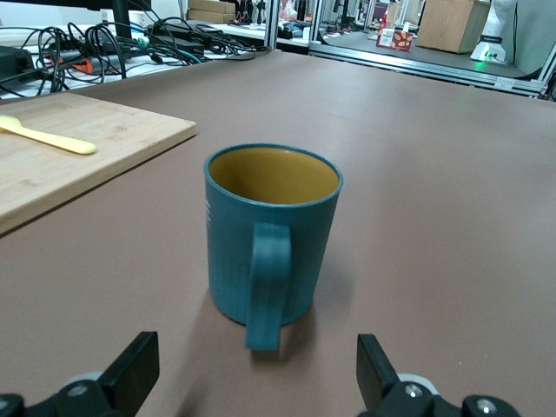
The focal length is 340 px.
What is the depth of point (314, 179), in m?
0.221
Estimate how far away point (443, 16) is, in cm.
244.2
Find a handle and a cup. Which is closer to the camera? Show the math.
Handle: at (271, 261), depth ≈ 15.5 cm
Cup: at (273, 193), depth ≈ 23.8 cm
Comparison: 15.5 < 23.8
Closer to the camera: handle
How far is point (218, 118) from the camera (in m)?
0.557
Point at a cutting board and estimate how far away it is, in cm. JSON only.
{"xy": [43, 175], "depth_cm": 31.1}
